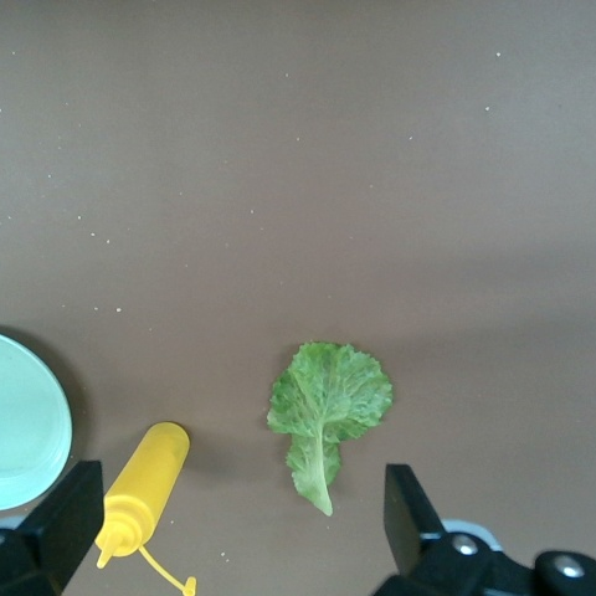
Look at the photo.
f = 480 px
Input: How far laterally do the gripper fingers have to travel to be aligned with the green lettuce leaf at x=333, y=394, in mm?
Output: right by 65 mm
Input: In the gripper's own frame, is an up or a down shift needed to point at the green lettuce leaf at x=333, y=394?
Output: down
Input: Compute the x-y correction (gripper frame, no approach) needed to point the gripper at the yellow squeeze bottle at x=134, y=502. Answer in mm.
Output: left by 98 mm; down by 116 mm
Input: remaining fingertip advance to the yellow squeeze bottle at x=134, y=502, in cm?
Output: about 18.7 cm
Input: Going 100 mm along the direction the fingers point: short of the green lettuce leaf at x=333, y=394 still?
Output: yep
